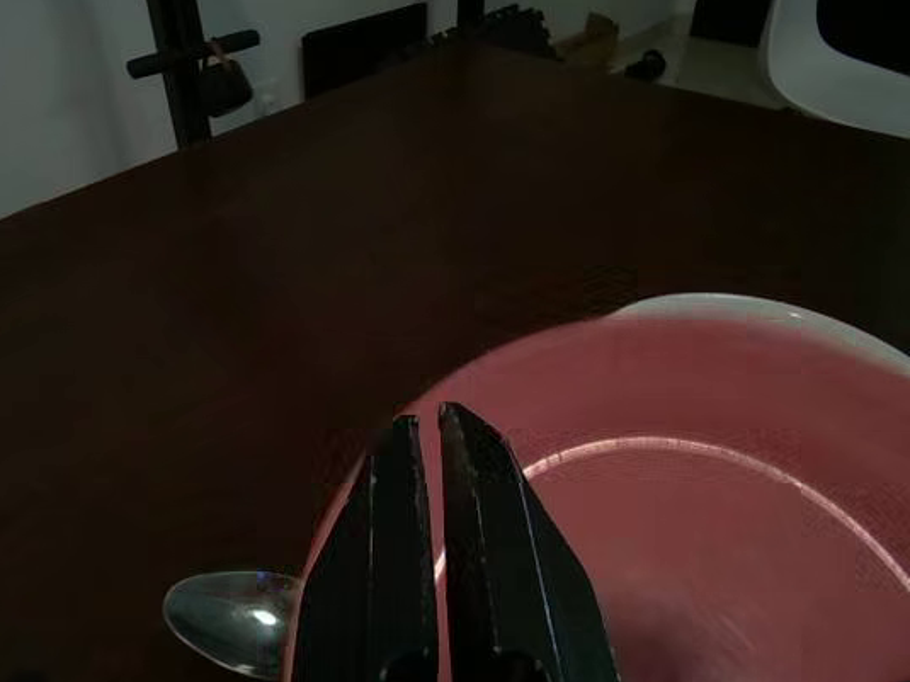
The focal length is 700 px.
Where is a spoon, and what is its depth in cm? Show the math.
Pixel: (232, 614)
Opposite edges: (216, 662), (236, 573)
Span in pixels = sqrt((236 - 216)^2 + (662 - 573)^2) = 91 px
True span ≈ 3.2 cm
Distance = focal length * true span / span in pixels = 700 * 3.2 / 91 = 24.6 cm
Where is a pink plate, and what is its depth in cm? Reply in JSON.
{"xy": [718, 465], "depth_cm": 17.5}
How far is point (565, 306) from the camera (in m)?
0.413
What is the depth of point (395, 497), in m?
0.086
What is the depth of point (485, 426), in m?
0.096
